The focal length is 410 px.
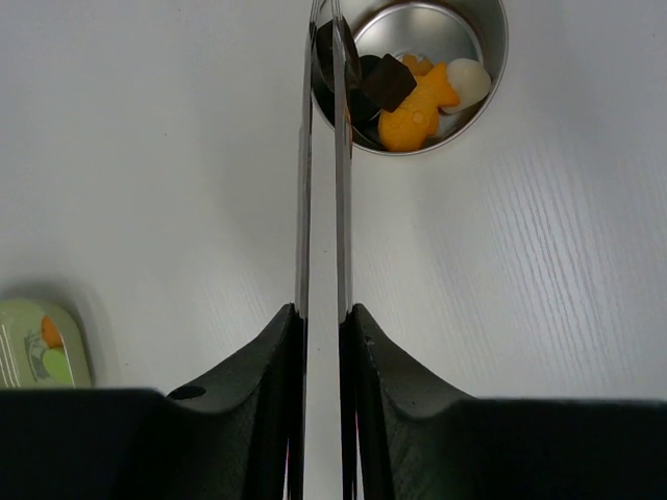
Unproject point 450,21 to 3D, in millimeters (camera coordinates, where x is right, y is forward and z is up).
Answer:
(80, 276, 158)

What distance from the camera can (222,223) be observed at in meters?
0.345

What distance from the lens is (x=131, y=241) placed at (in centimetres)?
37.2

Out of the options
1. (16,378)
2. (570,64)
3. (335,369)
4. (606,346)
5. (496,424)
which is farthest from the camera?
(16,378)

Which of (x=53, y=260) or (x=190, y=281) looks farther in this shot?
(x=53, y=260)

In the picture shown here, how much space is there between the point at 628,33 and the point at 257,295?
318mm

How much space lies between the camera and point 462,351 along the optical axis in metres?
0.311

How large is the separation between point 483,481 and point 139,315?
403mm

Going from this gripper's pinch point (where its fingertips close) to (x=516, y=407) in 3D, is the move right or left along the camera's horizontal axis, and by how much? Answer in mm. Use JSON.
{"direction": "right", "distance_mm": 19}

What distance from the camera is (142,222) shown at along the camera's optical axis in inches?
14.39

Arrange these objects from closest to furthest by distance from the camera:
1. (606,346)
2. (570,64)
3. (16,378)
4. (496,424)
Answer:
(496,424), (570,64), (606,346), (16,378)

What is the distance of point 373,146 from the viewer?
0.266m

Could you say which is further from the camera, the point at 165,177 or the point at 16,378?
the point at 16,378

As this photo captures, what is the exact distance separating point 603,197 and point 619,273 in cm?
5.3

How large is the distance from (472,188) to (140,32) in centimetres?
29.8

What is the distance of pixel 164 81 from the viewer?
338 millimetres

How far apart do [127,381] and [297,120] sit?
30.0 cm

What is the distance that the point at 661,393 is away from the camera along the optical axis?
0.281 meters

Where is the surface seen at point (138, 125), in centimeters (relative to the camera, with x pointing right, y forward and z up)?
(-16.9, 35.1, 11.1)

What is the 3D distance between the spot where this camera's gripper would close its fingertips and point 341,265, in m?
0.173

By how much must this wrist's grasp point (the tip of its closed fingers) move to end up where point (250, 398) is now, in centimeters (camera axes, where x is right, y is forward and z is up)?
(-1.0, -7.9, -0.5)

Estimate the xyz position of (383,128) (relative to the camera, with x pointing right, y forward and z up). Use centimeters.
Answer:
(3.2, 26.0, 8.0)

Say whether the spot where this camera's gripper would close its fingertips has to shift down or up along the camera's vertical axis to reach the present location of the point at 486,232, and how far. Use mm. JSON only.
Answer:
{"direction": "up", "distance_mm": 35}

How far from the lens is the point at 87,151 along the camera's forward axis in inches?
14.51

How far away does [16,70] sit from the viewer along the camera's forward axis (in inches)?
14.72

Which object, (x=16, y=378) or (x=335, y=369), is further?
(x=16, y=378)

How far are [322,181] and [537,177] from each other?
0.154 metres
